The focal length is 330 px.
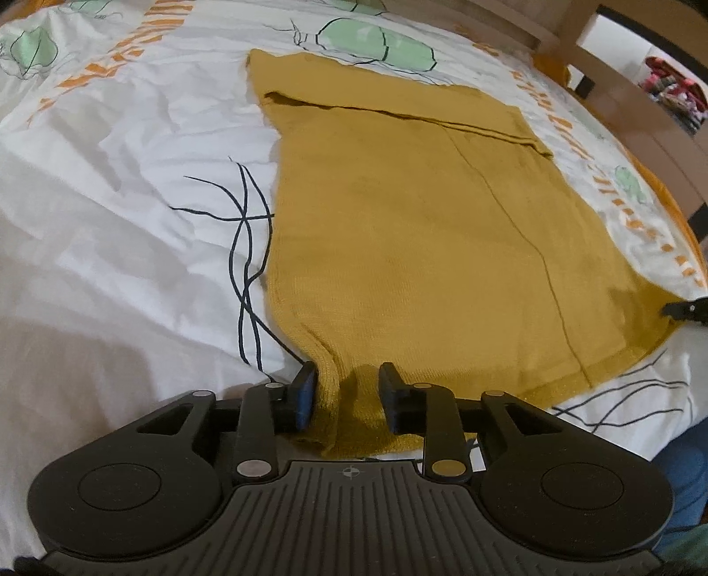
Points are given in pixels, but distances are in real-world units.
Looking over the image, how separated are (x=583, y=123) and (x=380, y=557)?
1.030 m

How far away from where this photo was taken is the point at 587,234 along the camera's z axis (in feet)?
0.969

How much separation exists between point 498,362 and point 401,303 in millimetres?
69

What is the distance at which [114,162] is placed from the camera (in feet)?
0.574

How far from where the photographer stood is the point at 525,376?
0.180m

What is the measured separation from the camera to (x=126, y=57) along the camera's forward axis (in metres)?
0.295

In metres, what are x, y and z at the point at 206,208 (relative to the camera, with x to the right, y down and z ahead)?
(-0.093, -0.058, 0.196)

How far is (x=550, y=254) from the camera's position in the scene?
0.251 meters

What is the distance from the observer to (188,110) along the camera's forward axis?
24.9cm

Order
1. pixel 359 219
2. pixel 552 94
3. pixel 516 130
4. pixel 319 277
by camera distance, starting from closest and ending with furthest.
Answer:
pixel 319 277
pixel 359 219
pixel 516 130
pixel 552 94

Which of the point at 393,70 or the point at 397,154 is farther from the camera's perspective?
the point at 393,70

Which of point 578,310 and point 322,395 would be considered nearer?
point 322,395

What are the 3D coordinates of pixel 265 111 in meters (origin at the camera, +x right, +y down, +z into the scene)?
(-0.080, -0.175, 0.271)

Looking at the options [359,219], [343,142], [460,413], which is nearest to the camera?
[460,413]

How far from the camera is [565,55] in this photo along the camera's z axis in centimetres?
92.0

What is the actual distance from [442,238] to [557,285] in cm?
11.2

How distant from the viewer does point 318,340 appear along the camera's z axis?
153 mm

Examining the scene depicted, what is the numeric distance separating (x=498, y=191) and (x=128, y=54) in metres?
0.536

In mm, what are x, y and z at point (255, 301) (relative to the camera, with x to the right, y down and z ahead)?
(-46, 2, 158)

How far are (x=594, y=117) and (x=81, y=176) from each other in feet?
4.225

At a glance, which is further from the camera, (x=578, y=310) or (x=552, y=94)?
(x=552, y=94)

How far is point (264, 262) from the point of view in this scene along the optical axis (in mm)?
183

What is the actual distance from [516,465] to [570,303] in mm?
225
